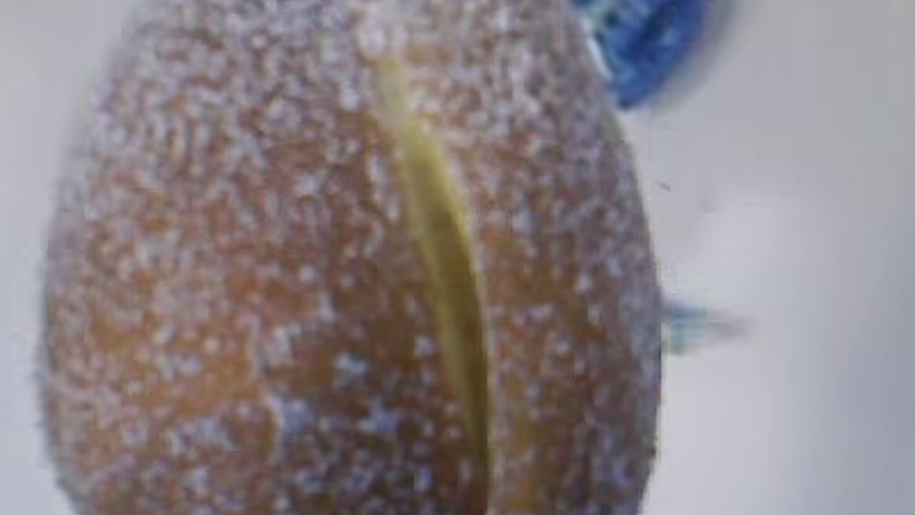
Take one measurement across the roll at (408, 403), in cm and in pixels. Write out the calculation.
Real size: about 5.1 cm
Edges: (42, 403), (659, 403)
Size in the image = 659 - 42 = 617 px
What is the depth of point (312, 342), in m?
0.083
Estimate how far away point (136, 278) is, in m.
0.087
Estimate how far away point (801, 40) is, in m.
0.271
